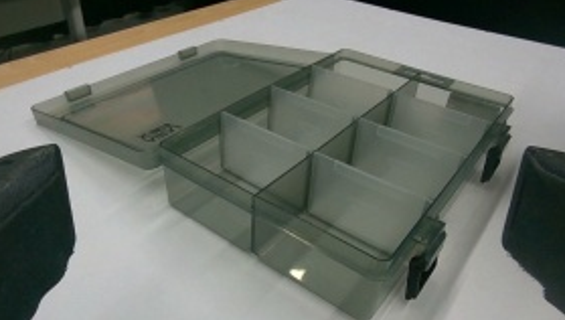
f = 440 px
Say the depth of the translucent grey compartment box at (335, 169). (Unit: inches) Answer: ~8.8 in
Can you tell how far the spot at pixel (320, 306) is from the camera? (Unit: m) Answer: ~0.199 m
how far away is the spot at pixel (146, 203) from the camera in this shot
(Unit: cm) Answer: ~24.8 cm
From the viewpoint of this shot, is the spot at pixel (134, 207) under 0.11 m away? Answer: no
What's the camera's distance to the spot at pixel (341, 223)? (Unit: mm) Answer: ~236 mm
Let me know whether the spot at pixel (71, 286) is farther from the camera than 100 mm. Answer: yes
